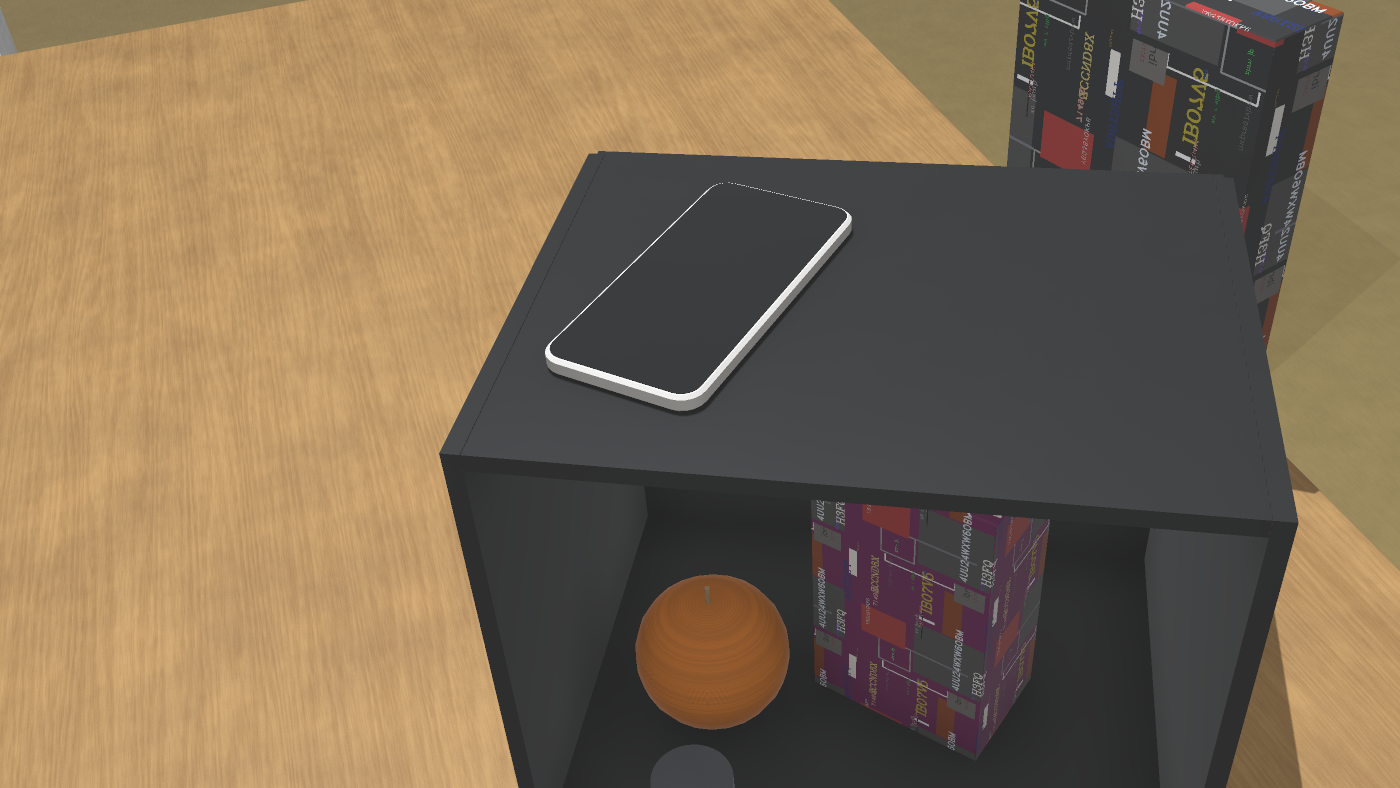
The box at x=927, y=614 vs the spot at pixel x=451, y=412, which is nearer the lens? the box at x=927, y=614
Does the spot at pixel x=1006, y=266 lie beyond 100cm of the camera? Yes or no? no
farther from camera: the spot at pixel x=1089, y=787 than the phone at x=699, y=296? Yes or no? yes
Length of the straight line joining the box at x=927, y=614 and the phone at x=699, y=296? 19.2cm
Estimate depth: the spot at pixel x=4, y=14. 401.1cm
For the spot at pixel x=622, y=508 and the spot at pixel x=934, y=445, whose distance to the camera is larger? the spot at pixel x=622, y=508
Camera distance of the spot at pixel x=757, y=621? 69.5cm
